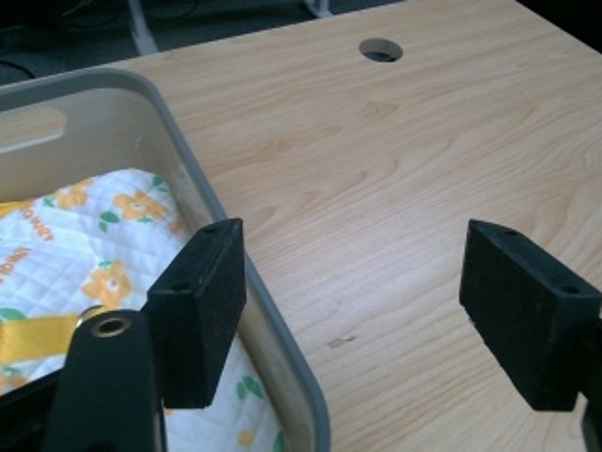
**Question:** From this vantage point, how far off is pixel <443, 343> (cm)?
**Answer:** around 25.5 centimeters

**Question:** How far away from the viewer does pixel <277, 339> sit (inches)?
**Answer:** around 6.6 inches

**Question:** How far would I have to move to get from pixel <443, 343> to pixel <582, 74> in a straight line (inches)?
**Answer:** around 15.2 inches

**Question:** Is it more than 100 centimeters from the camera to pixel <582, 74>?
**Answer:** no

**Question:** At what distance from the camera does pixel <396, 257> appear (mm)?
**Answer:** around 291 millimeters

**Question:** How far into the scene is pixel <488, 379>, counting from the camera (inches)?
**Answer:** around 9.5 inches

